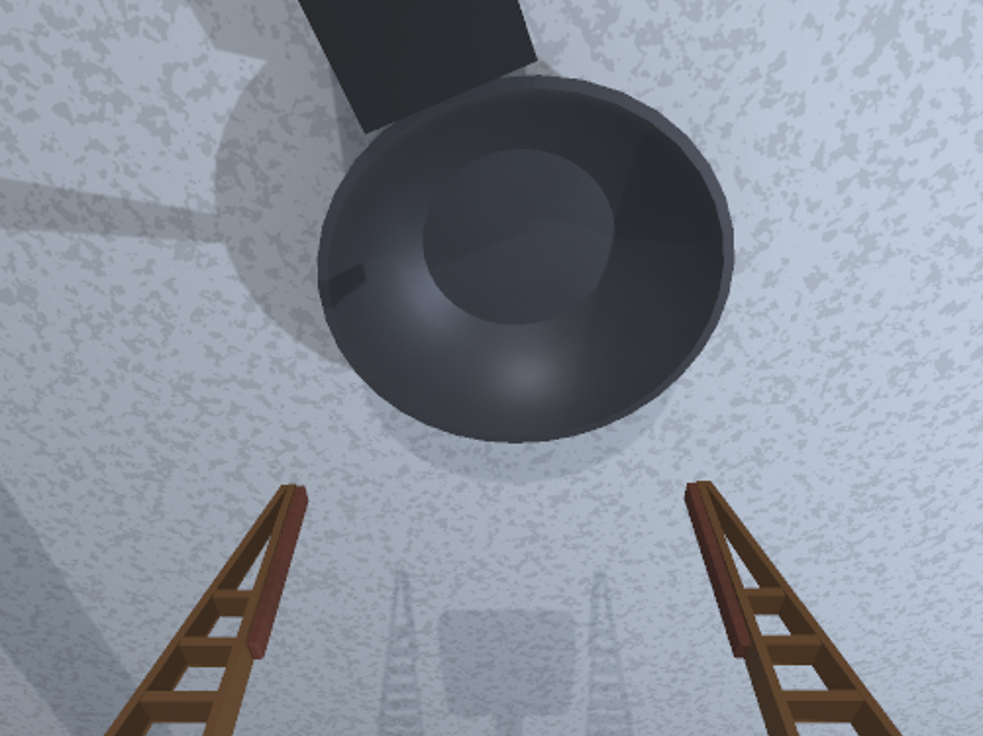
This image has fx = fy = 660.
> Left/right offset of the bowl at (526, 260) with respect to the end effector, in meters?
right: 0.011 metres
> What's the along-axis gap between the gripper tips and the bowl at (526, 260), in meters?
approx. 0.096 metres
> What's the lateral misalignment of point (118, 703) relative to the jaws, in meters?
left: 0.218 metres
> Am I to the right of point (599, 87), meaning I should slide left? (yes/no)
no
